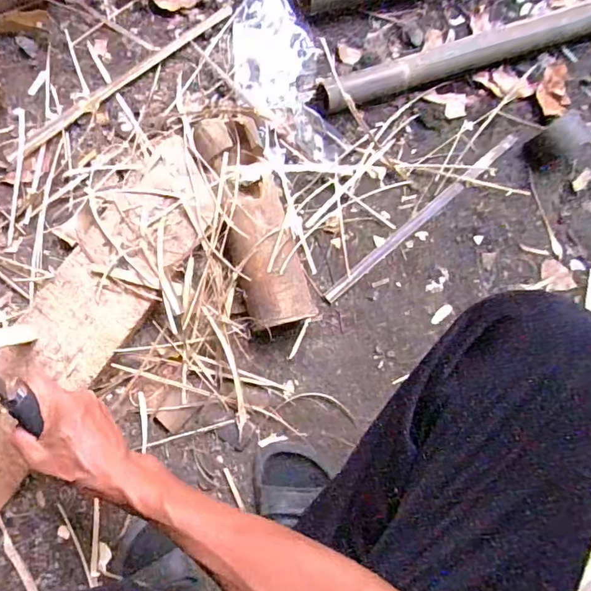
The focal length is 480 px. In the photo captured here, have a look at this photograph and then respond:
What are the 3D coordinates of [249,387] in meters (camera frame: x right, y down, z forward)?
(-0.065, 0.123, 0.638)

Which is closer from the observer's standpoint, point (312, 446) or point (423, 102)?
point (312, 446)

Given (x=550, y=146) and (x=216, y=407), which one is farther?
(x=550, y=146)

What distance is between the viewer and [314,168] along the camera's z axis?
0.695m

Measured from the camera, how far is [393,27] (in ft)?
2.523

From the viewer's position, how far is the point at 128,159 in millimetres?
621

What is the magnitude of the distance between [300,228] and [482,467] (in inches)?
15.41

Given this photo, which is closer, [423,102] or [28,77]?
[28,77]

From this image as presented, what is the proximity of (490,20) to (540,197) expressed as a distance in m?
0.290

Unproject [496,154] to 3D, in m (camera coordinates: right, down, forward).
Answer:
(0.290, -0.210, 0.764)

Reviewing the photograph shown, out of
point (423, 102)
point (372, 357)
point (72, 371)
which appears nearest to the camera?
point (72, 371)

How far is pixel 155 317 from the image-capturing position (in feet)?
2.030

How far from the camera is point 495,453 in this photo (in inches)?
14.48

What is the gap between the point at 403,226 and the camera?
2.362ft

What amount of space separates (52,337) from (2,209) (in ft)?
0.672

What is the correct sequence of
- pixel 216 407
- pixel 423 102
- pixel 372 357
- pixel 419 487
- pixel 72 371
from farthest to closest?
pixel 423 102
pixel 372 357
pixel 216 407
pixel 72 371
pixel 419 487

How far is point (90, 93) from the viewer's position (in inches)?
25.09

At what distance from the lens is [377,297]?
0.696m

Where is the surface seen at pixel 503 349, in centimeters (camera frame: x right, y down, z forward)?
(14.8, 3.9, 38.2)

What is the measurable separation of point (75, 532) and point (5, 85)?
0.614 meters

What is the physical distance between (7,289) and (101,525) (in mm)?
322

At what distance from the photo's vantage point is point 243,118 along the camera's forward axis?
2.118ft

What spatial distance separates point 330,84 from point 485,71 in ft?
0.878
